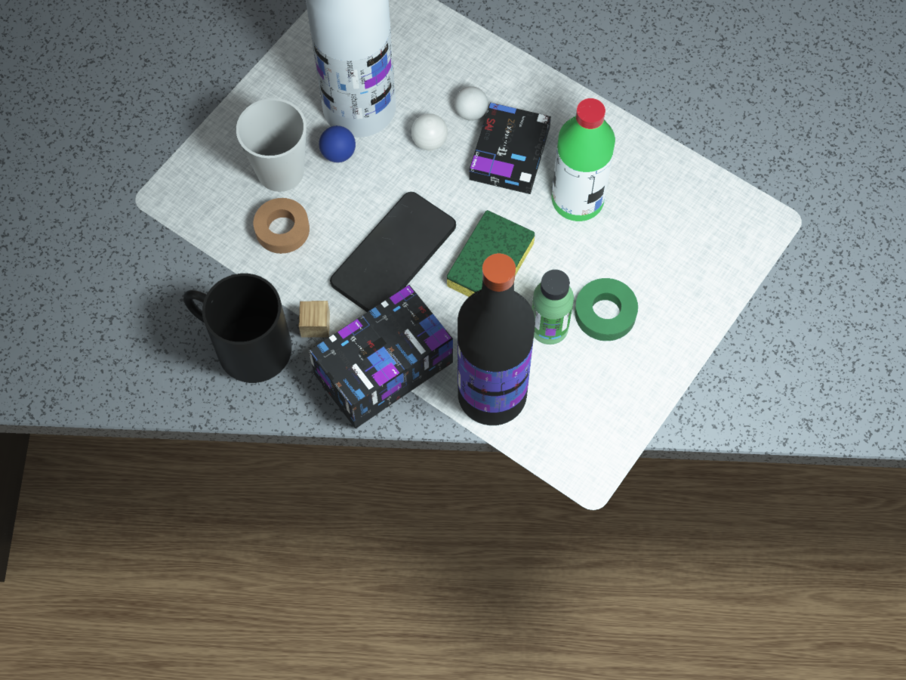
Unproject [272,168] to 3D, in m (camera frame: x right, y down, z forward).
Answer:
(-0.203, -0.192, 1.618)

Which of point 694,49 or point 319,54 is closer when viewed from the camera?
point 319,54

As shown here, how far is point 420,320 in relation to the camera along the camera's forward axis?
1.539 m

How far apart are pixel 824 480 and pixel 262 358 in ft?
3.491

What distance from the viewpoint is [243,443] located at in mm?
2262

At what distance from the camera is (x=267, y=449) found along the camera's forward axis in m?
2.258

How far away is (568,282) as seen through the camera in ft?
4.941

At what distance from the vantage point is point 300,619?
7.048 ft

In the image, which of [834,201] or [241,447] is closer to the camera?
[834,201]

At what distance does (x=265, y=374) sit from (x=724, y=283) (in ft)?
1.718

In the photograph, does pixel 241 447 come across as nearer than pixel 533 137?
No

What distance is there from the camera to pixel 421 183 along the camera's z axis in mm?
1685

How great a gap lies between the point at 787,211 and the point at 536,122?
1.010ft

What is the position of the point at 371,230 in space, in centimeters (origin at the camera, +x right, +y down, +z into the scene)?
(-9.4, -12.6, 166.0)

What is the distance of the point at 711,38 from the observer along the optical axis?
1766mm

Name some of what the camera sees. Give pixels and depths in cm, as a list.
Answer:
- sponge [485, 244]: 162.2 cm
- box [382, 356]: 152.2 cm

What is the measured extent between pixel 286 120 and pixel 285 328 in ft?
0.856

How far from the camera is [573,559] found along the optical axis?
2184 millimetres
